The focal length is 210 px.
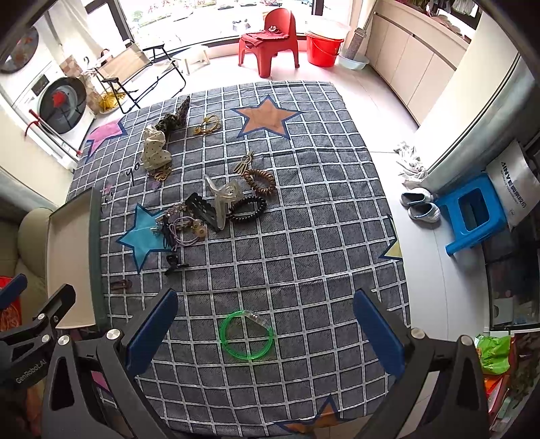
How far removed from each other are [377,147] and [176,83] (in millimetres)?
1619

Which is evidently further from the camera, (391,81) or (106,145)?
(391,81)

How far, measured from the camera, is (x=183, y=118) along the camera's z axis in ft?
1.206

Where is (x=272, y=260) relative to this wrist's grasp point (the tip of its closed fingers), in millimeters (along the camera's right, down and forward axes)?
(11, 9, 182)

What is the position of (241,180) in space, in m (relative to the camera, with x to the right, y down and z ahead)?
(-0.041, -0.087, 0.357)

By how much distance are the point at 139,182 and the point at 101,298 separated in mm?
246

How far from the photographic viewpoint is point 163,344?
27.2 centimetres

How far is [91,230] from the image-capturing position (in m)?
0.307

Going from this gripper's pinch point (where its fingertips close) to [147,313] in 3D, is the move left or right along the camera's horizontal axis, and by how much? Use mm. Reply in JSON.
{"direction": "left", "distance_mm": 55}

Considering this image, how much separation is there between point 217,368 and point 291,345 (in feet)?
0.390

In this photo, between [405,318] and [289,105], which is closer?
[405,318]

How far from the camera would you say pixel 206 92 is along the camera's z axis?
1.480 feet

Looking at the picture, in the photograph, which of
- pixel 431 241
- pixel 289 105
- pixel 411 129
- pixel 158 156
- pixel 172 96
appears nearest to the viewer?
pixel 158 156

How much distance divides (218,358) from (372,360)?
0.801 feet

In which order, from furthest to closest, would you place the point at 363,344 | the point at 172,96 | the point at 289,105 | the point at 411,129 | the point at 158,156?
the point at 172,96
the point at 411,129
the point at 289,105
the point at 158,156
the point at 363,344

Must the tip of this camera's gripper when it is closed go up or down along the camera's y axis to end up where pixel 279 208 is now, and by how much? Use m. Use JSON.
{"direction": "up", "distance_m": 0.072}

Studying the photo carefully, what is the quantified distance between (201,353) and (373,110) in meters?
1.625

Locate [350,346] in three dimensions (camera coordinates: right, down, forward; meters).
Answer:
(0.133, 0.179, 0.263)

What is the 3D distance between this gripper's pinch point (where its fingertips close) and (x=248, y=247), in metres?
0.191

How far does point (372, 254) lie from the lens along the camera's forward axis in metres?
0.307

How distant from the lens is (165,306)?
0.092m

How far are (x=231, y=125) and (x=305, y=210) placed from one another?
0.812 ft

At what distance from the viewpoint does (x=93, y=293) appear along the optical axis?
26.7cm

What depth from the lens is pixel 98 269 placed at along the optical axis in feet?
0.992

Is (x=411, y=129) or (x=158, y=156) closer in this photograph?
(x=158, y=156)

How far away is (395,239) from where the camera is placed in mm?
311

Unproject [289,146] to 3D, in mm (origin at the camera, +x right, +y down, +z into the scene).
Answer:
(48, -160, 373)
